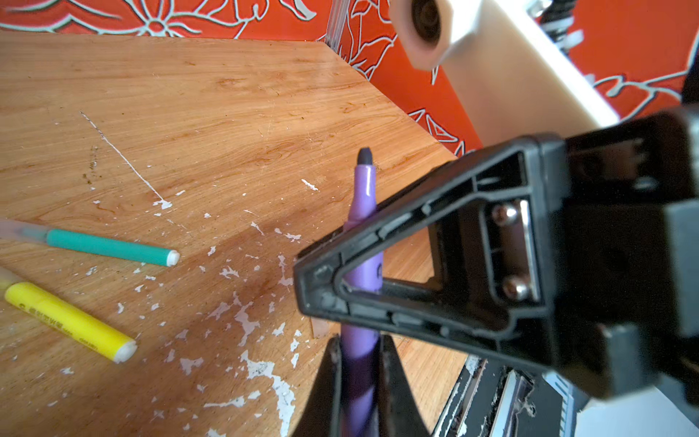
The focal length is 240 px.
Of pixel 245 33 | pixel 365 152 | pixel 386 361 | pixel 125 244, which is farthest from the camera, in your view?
pixel 245 33

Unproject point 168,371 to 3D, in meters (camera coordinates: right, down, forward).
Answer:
(-0.150, 0.121, 0.196)

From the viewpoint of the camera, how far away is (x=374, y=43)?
702 millimetres

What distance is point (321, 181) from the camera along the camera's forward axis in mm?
379

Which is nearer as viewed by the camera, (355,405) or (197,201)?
(355,405)

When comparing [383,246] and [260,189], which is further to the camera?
[260,189]

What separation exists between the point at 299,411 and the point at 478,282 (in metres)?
0.206

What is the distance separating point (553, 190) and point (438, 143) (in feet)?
1.826

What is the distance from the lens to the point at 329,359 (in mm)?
75

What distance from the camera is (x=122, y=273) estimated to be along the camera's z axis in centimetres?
22.4

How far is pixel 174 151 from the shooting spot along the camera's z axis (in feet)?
1.051

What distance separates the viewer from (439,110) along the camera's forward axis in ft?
2.148

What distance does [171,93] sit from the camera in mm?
381

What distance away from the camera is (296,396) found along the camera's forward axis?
0.214 m

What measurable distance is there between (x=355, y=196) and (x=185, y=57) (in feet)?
1.765

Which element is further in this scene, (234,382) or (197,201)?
(197,201)

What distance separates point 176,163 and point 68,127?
0.120 meters

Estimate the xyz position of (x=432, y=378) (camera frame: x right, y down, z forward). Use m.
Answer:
(0.082, 0.168, 0.262)

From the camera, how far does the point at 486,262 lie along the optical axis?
78 mm

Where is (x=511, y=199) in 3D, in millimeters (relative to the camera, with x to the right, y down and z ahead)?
(46, -3, 72)

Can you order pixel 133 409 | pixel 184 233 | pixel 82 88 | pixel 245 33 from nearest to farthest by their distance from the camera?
pixel 133 409 → pixel 184 233 → pixel 82 88 → pixel 245 33

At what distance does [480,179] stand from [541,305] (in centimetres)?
3.8

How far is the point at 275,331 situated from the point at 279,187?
0.178 metres
